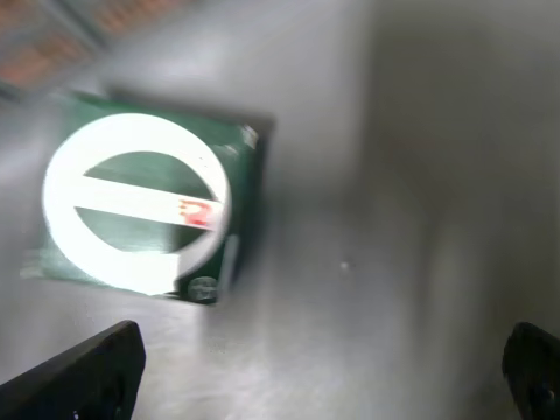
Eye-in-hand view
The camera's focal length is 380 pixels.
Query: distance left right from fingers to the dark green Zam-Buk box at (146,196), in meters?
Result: 0.059m left
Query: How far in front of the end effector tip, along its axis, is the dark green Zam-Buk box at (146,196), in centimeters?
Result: 4.8cm
